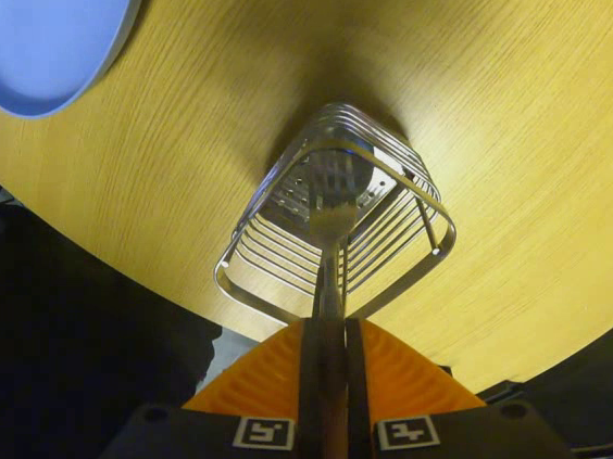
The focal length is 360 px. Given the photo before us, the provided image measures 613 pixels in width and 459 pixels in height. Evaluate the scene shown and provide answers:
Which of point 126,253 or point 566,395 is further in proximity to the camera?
point 566,395

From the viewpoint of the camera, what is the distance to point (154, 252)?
11.78 inches

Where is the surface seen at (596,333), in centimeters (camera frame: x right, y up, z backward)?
(33.5, -15.9, -30.2)

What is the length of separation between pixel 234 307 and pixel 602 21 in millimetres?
397

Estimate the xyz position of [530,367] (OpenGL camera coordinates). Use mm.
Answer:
(268, -208, -346)

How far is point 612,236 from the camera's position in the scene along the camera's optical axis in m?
0.223

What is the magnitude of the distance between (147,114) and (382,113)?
159 mm

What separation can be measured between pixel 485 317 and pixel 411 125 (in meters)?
0.220

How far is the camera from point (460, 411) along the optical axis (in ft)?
0.230

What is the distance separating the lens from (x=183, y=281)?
315mm

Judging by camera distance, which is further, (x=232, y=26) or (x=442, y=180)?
(x=442, y=180)

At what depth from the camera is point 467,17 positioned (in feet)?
0.496

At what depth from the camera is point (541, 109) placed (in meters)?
0.176

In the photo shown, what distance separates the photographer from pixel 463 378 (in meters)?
0.365

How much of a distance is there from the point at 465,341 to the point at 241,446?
0.317 m

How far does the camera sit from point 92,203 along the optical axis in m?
0.281

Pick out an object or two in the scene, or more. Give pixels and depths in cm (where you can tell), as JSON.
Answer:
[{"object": "metal utensil", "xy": [330, 260]}, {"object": "wire cutlery holder", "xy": [430, 233]}, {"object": "blue plate", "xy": [55, 1]}, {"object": "round wooden table", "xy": [501, 54], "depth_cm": 16.1}]

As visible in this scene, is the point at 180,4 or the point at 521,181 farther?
the point at 521,181
